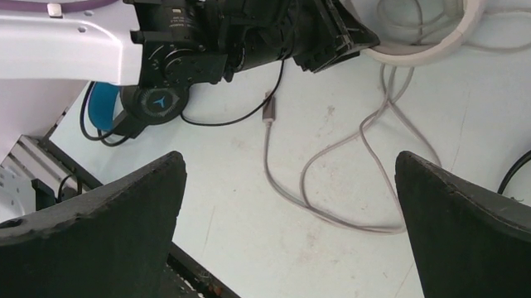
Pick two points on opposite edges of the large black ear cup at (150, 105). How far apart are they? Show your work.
Real size ≈ 8.9 cm
Opposite edges: (122, 105), (184, 106)
Size in the image = √((184 − 122)² + (106 − 105)²) = 62 px
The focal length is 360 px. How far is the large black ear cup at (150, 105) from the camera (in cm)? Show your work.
Distance = focal length × real size / size in the image = 360 × 8.9 / 62 = 51.7 cm
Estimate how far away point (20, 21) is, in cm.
24.9
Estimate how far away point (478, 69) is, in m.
0.440
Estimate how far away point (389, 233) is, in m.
0.403
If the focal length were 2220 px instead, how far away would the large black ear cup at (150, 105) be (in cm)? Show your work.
Distance = focal length × real size / size in the image = 2220 × 8.9 / 62 = 318.7 cm
